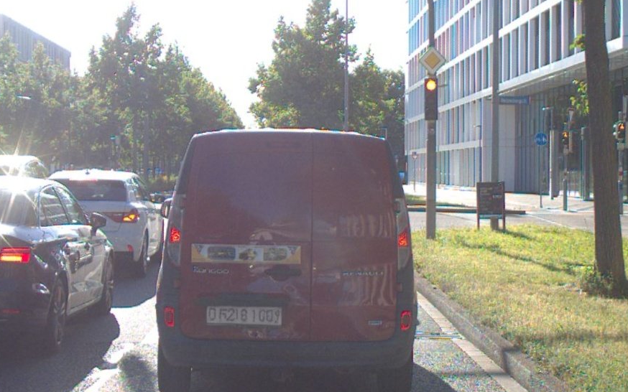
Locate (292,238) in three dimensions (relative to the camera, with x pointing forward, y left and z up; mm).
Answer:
(7453, 137, -263)

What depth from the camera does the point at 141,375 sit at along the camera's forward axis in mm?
8658

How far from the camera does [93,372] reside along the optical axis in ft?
29.1

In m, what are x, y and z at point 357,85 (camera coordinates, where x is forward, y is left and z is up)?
(66.54, -2.48, 6.05)

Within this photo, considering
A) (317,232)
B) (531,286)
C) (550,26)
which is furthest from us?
(550,26)

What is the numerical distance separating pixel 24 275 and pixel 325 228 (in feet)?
9.06

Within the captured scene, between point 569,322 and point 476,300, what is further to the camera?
point 476,300

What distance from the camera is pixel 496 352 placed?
10.1m

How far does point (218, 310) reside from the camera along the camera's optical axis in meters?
7.47

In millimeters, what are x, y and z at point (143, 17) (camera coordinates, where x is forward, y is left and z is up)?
(69247, 10246, 10205)

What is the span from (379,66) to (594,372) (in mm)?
58705

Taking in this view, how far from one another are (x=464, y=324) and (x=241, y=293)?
483cm

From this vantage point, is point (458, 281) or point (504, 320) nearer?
point (504, 320)

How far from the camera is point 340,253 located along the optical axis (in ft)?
24.6

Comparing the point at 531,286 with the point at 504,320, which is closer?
the point at 504,320

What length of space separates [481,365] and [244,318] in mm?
2847

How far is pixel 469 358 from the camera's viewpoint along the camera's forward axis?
9.93 m

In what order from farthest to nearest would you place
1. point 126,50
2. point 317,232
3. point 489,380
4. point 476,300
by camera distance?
point 126,50
point 476,300
point 489,380
point 317,232

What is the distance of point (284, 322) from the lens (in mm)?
7510

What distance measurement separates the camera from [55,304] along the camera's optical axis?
9353 millimetres

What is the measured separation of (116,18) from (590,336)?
6175cm

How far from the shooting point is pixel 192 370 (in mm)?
7736

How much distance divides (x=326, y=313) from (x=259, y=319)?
1.46 ft
